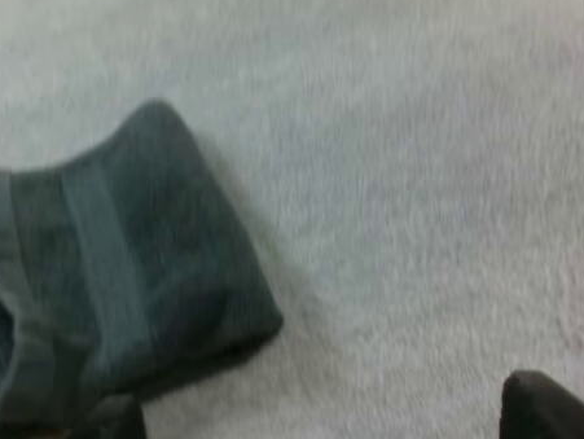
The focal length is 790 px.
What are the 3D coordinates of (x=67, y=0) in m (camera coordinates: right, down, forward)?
(-0.152, -0.148, 0.543)

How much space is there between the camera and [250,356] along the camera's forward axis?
0.345 meters

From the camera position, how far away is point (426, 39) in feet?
1.527

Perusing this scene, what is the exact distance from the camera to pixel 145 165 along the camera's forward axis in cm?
40.0

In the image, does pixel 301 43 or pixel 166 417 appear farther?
pixel 301 43

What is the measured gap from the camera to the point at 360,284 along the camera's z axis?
1.186 feet

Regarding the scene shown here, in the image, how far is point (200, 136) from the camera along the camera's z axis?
1.441 ft

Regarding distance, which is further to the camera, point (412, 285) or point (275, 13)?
point (275, 13)

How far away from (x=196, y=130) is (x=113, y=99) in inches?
2.46

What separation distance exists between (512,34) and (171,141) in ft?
0.669

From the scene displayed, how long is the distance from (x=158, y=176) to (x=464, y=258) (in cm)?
15.3

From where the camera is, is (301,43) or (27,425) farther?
(301,43)

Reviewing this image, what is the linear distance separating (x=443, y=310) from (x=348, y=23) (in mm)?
212

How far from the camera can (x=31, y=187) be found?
408 mm

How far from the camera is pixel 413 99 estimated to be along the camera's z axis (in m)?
0.435

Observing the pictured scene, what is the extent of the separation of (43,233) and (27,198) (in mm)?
28

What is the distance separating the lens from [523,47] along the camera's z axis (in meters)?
0.449

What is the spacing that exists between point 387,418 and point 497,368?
0.051 m

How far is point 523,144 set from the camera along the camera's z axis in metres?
0.403

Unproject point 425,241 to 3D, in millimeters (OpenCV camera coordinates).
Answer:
(63, 10, 372)

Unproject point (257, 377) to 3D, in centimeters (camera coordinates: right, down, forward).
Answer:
(-1.5, 6.8, 33.7)
